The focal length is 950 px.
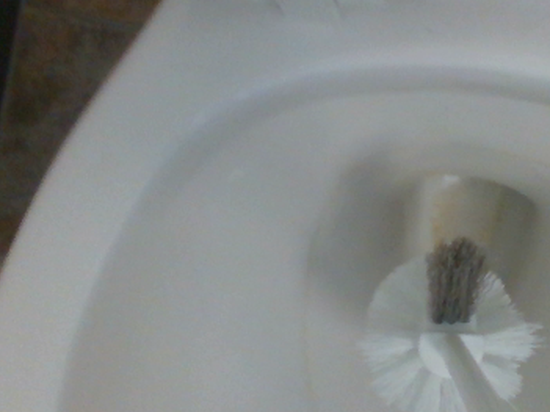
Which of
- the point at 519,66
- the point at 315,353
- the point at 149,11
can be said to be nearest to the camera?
the point at 519,66

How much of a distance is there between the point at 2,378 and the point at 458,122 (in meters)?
0.221

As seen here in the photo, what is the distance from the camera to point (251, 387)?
0.466 meters

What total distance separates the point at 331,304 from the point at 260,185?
0.117 m

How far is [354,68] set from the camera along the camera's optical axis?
33.4 cm

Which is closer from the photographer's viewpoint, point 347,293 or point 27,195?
point 347,293

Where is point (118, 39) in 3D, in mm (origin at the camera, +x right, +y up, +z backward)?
(-114, 122, -713)

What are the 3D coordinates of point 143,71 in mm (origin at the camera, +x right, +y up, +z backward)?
(-46, 48, -344)

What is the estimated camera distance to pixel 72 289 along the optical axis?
0.349m

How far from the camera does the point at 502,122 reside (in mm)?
423

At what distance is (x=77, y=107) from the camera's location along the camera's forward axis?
0.716m

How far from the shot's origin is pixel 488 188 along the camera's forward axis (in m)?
0.562

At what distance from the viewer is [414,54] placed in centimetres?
33.0

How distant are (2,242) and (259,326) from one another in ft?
1.021

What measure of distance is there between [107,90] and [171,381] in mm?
140

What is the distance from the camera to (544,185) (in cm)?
49.3

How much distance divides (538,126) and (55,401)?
23.3cm

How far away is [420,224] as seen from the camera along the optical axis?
562mm

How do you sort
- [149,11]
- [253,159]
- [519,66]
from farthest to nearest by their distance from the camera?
[149,11]
[253,159]
[519,66]

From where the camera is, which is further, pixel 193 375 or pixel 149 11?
pixel 149 11

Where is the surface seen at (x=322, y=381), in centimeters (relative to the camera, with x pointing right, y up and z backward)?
(2.5, -9.4, -50.5)

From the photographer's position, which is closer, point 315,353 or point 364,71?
point 364,71

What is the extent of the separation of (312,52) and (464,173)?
0.202 meters
